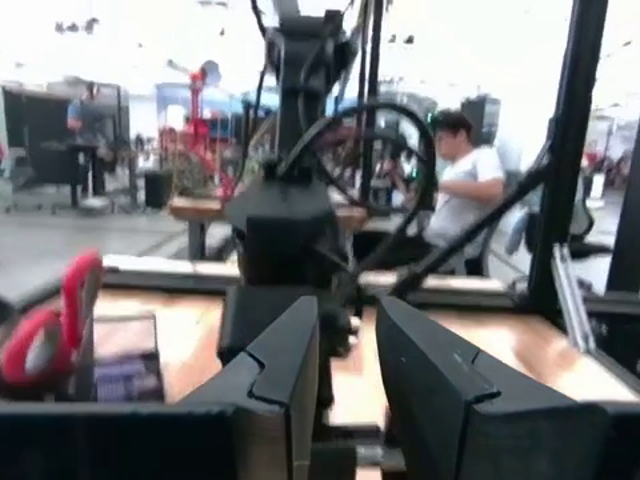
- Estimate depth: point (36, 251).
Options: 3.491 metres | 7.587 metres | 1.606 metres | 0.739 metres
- 3.491 metres
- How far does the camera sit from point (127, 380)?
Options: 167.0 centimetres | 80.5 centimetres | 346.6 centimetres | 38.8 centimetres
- 38.8 centimetres
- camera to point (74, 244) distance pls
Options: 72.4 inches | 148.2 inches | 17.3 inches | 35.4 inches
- 148.2 inches
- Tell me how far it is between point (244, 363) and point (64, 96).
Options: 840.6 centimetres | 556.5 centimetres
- 556.5 centimetres
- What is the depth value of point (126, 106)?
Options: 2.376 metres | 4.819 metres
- 4.819 metres
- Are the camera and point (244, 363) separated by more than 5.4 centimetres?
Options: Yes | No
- Yes
